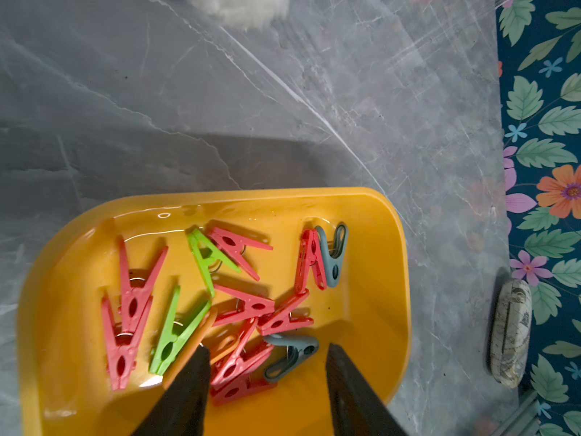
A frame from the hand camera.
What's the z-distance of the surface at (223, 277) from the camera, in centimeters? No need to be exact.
20 centimetres
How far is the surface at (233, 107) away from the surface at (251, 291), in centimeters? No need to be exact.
15 centimetres
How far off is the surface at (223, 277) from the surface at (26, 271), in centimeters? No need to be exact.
12 centimetres
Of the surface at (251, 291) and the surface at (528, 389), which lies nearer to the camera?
The surface at (251, 291)
